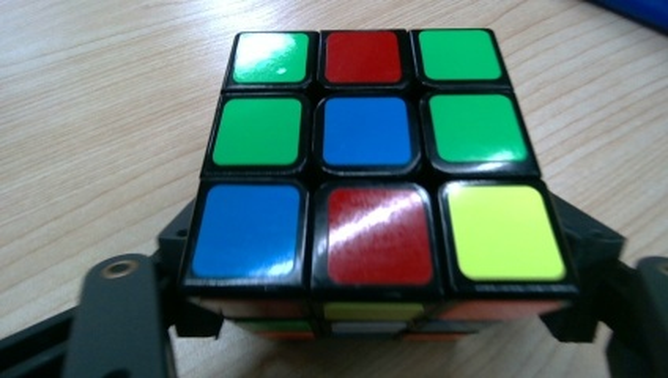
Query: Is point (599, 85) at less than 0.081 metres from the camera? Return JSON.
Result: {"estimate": false}
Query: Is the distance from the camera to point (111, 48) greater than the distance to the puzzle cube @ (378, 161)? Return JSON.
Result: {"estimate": true}
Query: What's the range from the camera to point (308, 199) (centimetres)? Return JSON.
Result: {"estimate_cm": 6.3}
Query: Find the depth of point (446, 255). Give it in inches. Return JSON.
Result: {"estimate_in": 2.2}
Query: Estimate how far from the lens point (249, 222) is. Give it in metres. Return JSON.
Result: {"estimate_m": 0.061}
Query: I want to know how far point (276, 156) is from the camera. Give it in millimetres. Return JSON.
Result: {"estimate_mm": 68}
